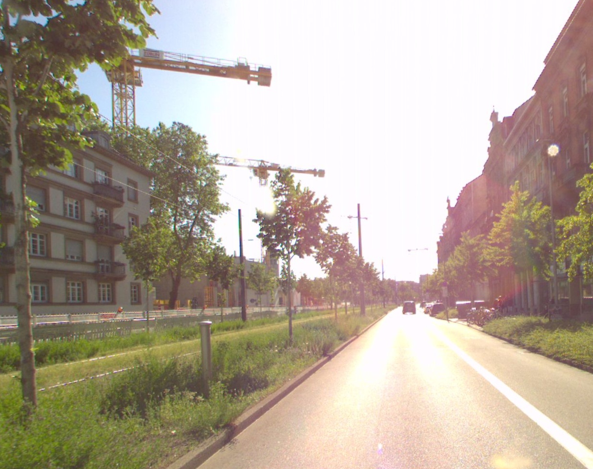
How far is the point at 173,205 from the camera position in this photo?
52748 millimetres

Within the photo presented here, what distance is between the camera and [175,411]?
6.03m

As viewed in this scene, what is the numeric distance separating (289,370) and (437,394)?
12.0 feet

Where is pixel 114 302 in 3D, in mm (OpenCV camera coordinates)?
(-15091, 6055, 43990)

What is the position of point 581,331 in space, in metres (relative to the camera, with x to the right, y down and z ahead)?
(8.53, 2.77, 12.43)

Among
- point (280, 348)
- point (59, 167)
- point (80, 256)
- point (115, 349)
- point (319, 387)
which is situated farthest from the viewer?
point (80, 256)

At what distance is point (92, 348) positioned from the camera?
18716mm

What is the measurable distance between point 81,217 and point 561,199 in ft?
116

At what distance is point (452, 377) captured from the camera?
895cm

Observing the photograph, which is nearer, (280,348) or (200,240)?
(280,348)

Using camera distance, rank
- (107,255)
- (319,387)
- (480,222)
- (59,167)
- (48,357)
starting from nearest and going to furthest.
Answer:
(59,167) → (319,387) → (48,357) → (107,255) → (480,222)

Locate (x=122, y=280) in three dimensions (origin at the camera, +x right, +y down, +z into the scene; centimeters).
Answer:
(-1443, 417, 4415)

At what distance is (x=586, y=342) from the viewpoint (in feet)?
34.5

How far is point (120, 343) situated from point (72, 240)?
21.9 metres

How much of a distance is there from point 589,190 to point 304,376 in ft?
30.4

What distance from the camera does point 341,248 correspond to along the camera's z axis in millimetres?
23955

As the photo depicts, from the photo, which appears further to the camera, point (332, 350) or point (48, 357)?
point (48, 357)

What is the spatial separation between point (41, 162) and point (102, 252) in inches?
1613

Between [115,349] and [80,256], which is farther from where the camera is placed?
[80,256]

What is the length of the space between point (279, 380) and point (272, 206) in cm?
627

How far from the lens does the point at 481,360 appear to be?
38.0 ft

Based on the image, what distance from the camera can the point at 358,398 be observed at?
23.9 feet

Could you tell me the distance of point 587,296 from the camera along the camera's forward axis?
24.7 metres
